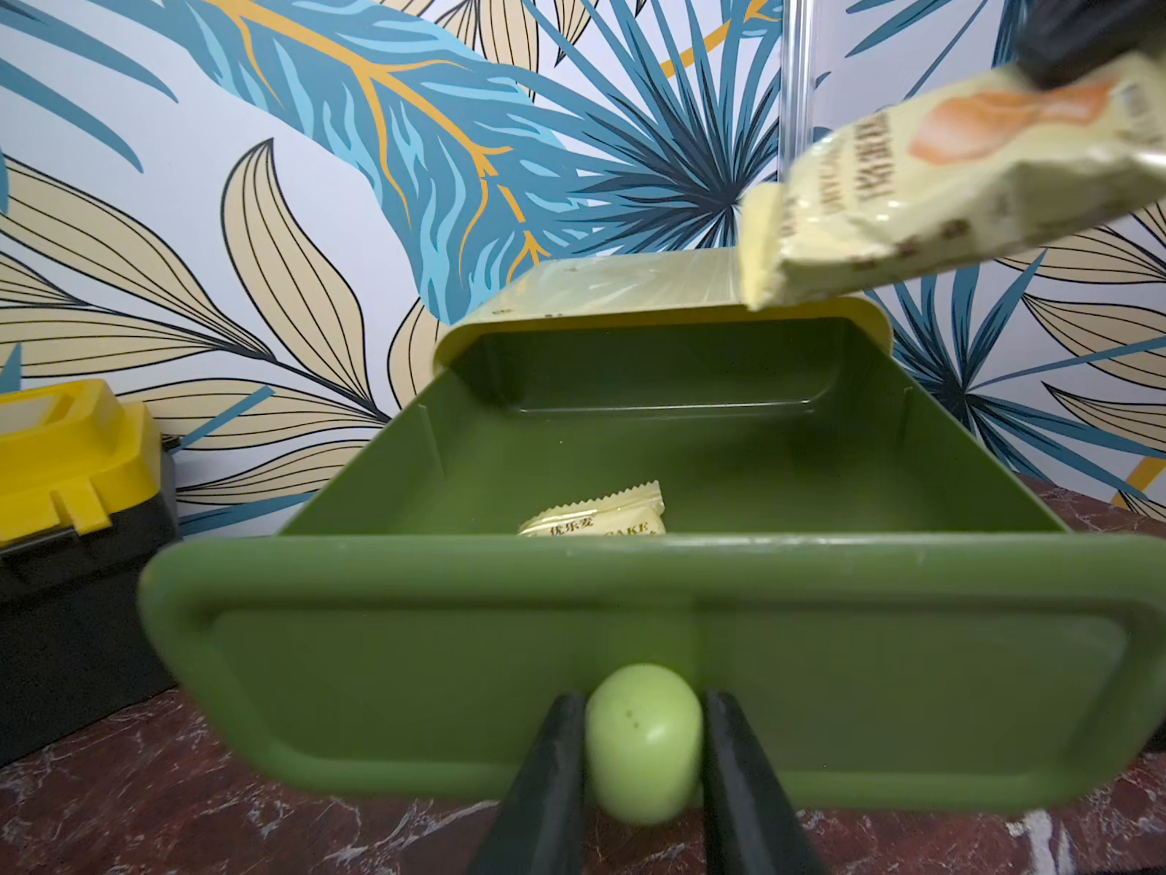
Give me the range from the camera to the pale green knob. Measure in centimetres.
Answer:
8.3cm
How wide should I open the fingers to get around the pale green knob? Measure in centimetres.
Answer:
1.9cm
